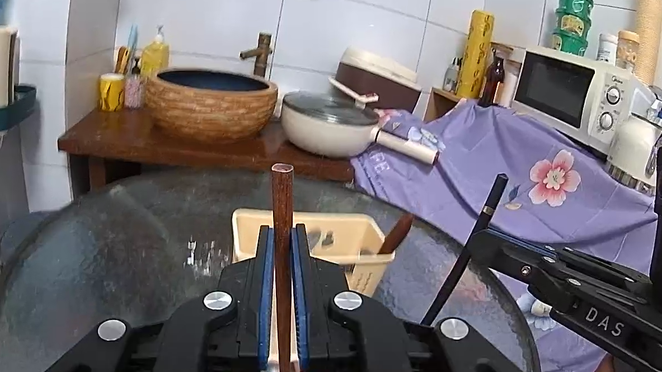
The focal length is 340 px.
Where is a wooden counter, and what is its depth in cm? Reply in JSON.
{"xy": [117, 139], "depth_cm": 81.9}
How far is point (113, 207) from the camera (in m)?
0.55
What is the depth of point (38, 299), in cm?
31.2
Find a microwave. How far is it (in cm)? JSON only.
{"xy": [571, 89], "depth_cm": 76.1}
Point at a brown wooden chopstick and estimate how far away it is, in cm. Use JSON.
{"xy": [282, 212], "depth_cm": 12.2}
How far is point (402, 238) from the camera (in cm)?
28.2
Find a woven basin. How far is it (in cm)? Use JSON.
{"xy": [212, 106], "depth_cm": 82.7}
